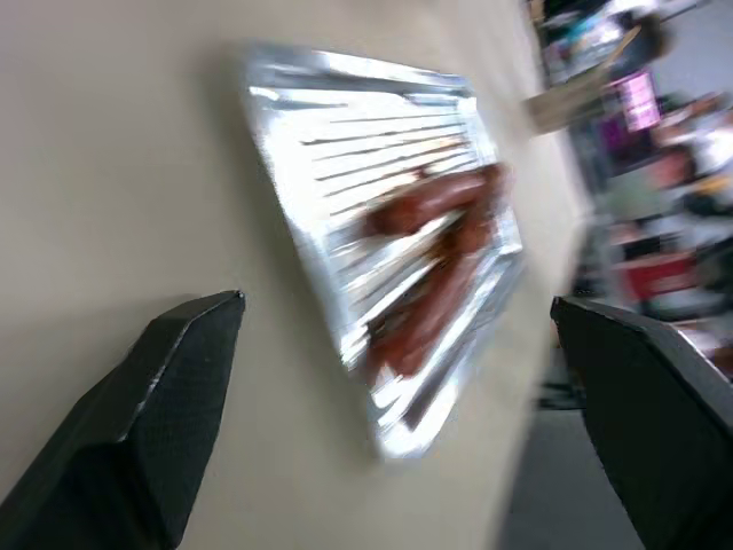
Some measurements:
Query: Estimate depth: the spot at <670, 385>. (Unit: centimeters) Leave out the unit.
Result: 6.3
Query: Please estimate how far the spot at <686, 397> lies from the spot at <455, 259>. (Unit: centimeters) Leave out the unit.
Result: 15.5
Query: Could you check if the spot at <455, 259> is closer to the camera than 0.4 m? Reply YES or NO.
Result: YES
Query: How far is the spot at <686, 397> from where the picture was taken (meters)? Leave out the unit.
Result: 0.060
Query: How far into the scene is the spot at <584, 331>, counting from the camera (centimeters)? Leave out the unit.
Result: 8.7
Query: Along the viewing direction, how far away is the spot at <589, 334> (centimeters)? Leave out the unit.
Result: 8.5
